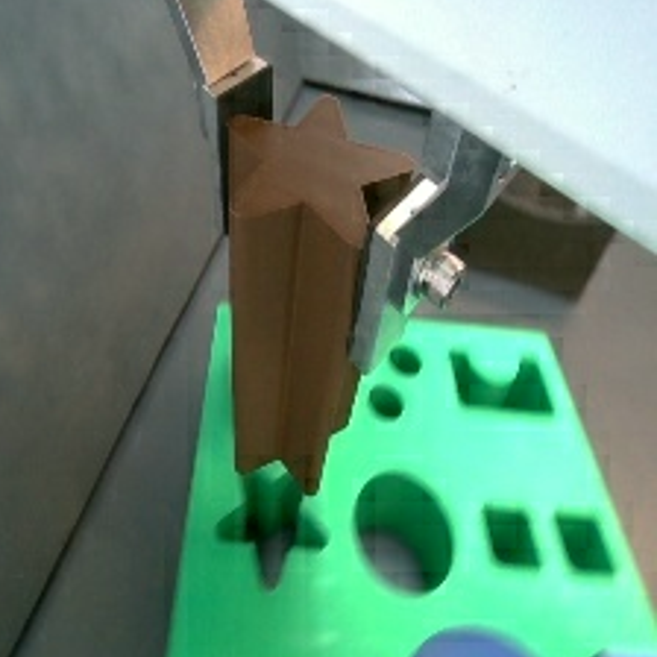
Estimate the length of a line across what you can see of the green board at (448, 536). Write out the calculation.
Real size ≈ 23.0 cm
Edge pixels: (190, 521), (629, 548)
Apparent size = √((629 − 190)² + (548 − 521)²) = 440 px
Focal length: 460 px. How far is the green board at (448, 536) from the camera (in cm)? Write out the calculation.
Distance from the camera = focal length × real size / apparent size = 460 × 23.0 / 440 = 24.0 cm
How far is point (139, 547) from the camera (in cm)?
27.9
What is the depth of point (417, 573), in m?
0.272
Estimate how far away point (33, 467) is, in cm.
26.6
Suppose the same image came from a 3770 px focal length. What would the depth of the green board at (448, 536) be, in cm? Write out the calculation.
Distance from the camera = focal length × real size / apparent size = 3770 × 23.0 / 440 = 197.1 cm
